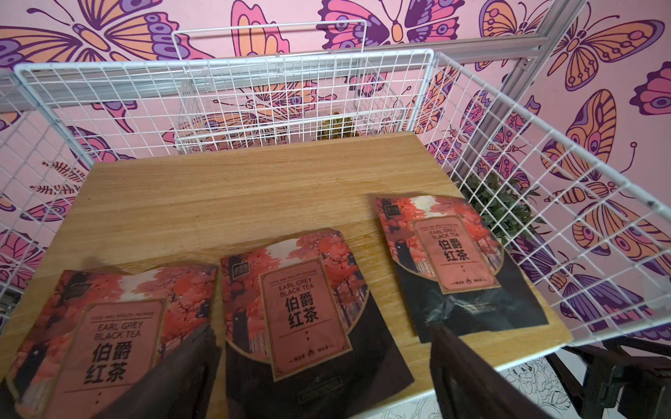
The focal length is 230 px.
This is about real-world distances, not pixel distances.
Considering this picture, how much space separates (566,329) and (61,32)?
575 mm

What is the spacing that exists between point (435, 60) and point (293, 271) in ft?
0.670

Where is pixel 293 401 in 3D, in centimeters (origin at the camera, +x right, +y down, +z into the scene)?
(-1.4, 8.2, 10.4)

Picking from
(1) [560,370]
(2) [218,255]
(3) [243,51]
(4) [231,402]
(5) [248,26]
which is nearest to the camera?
(4) [231,402]

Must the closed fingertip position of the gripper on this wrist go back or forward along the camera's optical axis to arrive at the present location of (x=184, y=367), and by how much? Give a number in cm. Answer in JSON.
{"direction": "back", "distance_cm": 2.1}

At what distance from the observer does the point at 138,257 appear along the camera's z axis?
5.58 inches

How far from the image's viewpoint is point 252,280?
13.7cm

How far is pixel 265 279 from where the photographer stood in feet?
0.453

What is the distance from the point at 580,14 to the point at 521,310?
0.587m

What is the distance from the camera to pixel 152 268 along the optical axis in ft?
0.453

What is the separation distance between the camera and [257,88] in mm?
423

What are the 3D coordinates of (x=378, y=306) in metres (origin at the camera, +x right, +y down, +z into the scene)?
(0.031, 0.054, 0.134)

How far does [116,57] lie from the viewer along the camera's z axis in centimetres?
33.4

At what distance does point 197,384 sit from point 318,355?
0.176 feet

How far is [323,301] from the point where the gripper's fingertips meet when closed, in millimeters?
37

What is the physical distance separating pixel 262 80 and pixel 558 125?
58.4 cm

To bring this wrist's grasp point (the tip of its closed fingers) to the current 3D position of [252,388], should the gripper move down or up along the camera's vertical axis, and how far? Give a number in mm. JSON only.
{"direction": "down", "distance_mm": 27}

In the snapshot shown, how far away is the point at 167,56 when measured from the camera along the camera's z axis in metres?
0.351

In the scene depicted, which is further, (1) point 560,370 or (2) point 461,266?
(1) point 560,370

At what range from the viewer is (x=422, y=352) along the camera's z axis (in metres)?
0.121

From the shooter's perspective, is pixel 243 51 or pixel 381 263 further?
pixel 243 51

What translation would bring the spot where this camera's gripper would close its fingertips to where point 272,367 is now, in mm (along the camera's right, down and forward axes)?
(-25, 22, 16)

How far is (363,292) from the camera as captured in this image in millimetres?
137

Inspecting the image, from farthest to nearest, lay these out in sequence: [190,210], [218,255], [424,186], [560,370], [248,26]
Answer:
[248,26] → [560,370] → [424,186] → [190,210] → [218,255]

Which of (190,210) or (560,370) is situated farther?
(560,370)

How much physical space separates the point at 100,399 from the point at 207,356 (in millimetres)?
58

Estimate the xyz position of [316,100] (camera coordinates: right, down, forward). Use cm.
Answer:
(-1.6, -19.6, 46.7)
